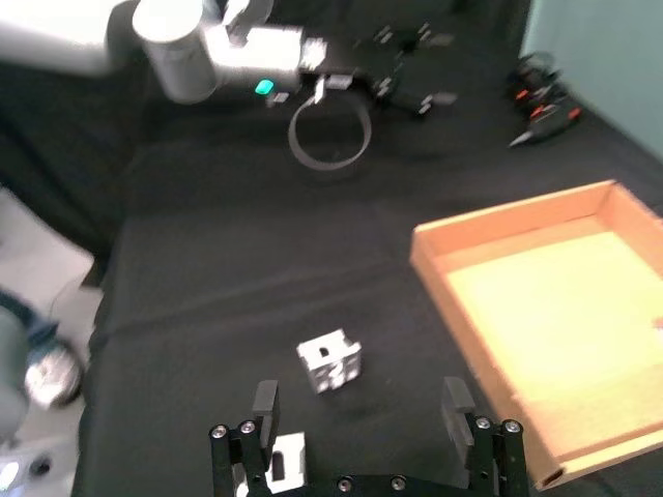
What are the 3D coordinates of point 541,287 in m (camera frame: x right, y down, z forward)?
(0.180, 0.033, 0.347)

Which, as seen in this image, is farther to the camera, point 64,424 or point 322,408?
point 64,424

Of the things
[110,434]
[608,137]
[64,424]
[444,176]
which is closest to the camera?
[110,434]

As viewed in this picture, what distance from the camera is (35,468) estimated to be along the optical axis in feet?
2.29

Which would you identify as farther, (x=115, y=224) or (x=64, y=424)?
(x=115, y=224)

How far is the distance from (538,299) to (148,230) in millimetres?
367

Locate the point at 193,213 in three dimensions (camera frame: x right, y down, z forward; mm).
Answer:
(-142, -37, 421)

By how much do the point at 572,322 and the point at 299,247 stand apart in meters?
0.24

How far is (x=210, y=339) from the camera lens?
0.32 meters

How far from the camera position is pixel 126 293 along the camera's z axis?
14.03 inches

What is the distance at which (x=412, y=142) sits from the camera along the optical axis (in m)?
0.49

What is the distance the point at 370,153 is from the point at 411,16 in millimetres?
482

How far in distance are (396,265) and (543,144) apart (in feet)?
0.88

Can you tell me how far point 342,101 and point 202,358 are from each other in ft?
1.28

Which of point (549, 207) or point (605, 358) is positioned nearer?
point (605, 358)

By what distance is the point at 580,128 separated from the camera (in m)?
0.50

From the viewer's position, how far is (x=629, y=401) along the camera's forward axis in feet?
0.92

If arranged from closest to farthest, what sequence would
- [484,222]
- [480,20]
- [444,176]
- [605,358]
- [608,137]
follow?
[605,358] < [484,222] < [444,176] < [608,137] < [480,20]

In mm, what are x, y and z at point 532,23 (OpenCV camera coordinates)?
(470, -526, 938)

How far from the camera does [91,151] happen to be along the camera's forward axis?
1.01 m

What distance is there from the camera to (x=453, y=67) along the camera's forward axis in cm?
61.6

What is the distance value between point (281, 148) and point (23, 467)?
72.1 cm

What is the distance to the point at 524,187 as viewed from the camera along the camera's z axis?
1.426 ft
